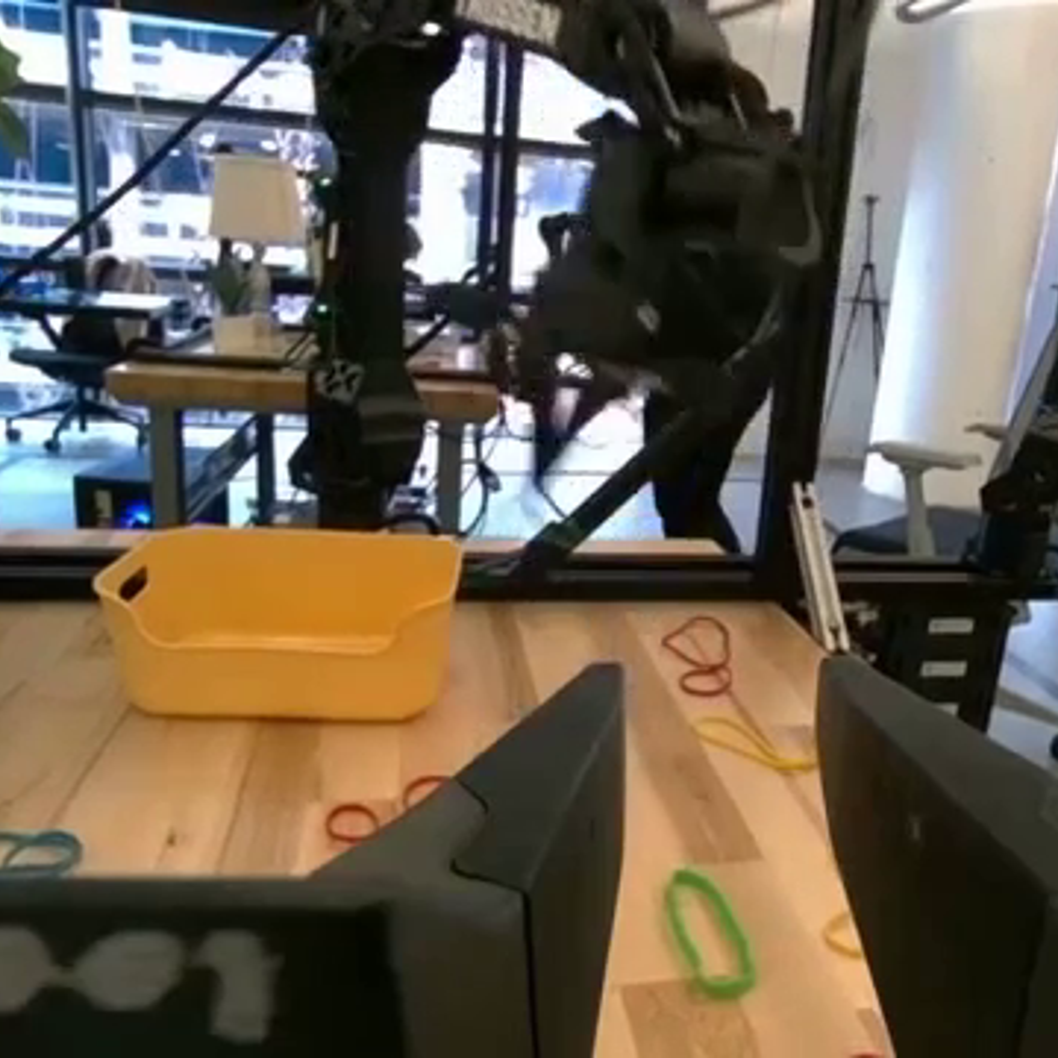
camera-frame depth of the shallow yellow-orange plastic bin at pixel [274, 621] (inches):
26.4
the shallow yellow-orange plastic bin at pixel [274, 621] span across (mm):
188
